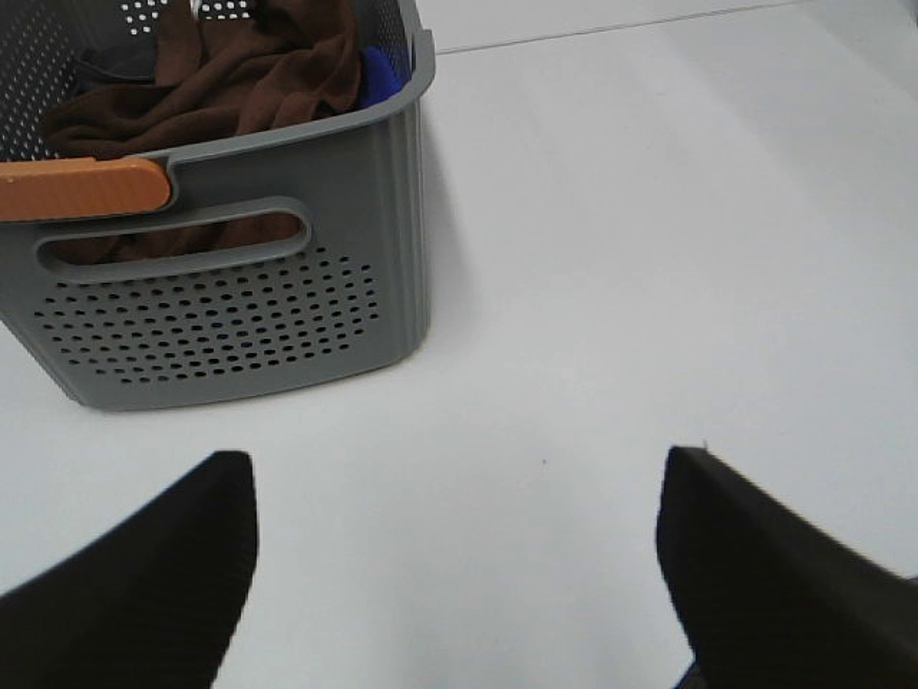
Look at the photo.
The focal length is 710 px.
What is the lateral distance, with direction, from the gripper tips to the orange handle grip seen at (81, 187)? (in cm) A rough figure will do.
Left 15 centimeters

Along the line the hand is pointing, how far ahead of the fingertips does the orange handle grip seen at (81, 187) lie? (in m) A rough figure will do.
0.18 meters

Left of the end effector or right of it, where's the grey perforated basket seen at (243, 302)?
Left

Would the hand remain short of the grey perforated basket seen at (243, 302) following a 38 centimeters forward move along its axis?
No

